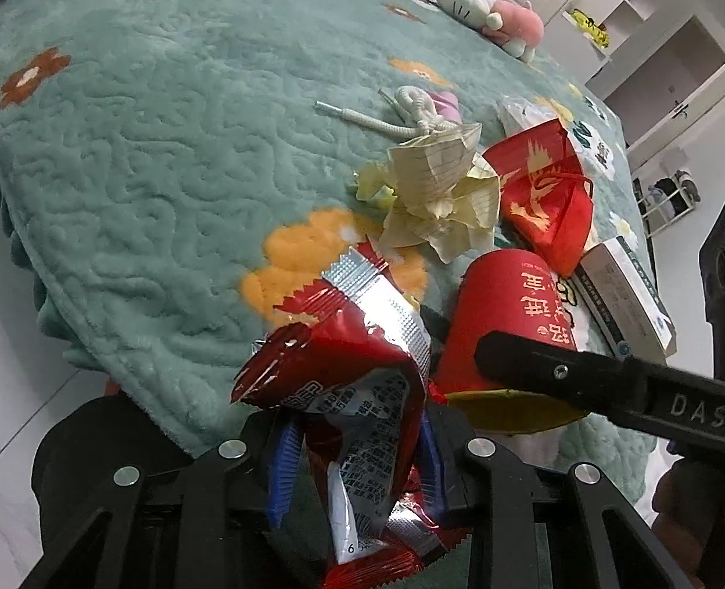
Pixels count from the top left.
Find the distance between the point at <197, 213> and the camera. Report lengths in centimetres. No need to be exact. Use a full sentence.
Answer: The point at <197, 213> sits 17cm from the camera.
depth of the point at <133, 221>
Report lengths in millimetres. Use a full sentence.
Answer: The estimated depth of the point at <133, 221> from the camera is 155mm.
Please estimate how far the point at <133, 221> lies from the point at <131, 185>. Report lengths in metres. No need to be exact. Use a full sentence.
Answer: A straight line from the point at <133, 221> to the point at <131, 185> would be 0.02m long.
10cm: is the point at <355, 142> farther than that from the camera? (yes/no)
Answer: yes
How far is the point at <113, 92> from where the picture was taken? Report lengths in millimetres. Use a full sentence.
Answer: The point at <113, 92> is at a depth of 169mm.
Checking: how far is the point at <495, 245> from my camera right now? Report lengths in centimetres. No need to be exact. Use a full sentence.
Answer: From the lens, the point at <495, 245> is about 24cm away.
